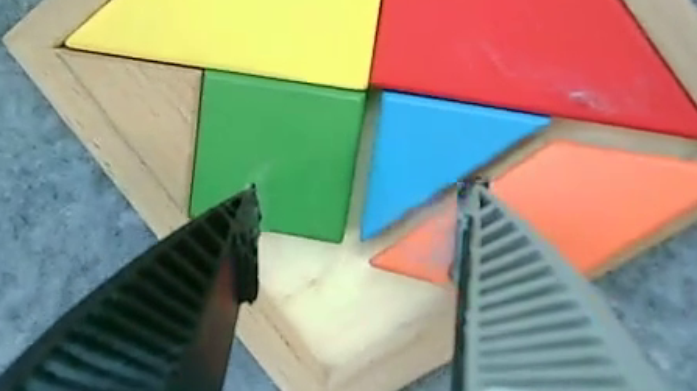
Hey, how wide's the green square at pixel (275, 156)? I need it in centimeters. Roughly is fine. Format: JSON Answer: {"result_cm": 3}
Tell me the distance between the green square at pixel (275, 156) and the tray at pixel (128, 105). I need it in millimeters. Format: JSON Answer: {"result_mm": 35}
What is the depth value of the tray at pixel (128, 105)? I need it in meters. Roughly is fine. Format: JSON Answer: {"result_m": 0.16}
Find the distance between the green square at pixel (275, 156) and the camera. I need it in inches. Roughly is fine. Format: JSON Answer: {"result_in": 6}
